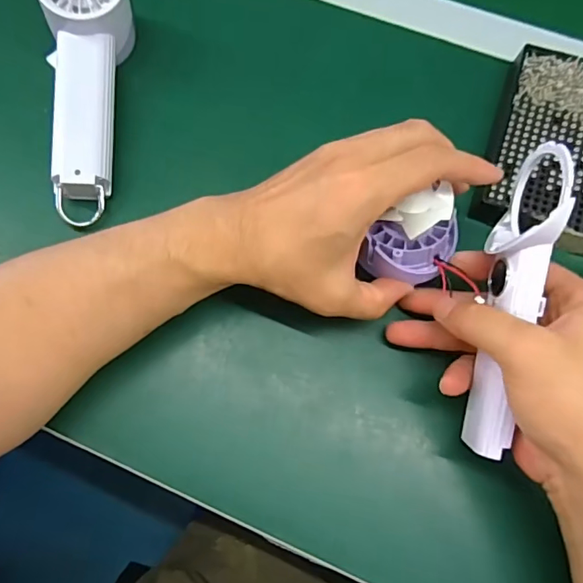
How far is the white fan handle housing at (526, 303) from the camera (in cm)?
27.0
